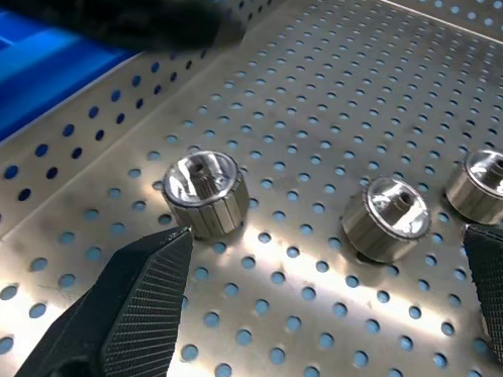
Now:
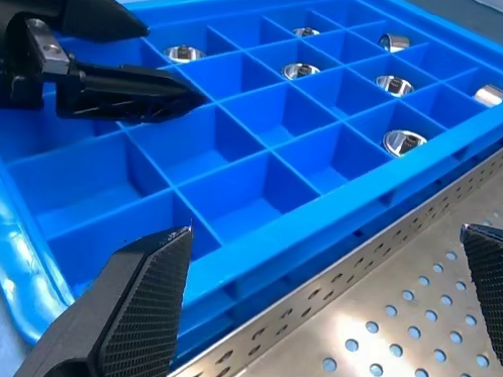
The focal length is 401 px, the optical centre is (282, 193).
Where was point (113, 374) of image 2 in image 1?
on the gripper
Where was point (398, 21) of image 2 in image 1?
out of view
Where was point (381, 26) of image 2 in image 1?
out of view
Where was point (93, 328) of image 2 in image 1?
on the gripper
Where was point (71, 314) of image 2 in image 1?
on the gripper
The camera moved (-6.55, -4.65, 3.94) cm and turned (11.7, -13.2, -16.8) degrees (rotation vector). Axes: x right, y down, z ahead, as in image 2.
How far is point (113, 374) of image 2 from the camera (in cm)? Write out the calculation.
In image 1: it moves with the camera, so can't triangulate
Estimated depth ~ 6.1 cm
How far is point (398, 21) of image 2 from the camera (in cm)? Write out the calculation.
In image 1: out of view, so can't triangulate
Estimated depth ~ 35.8 cm
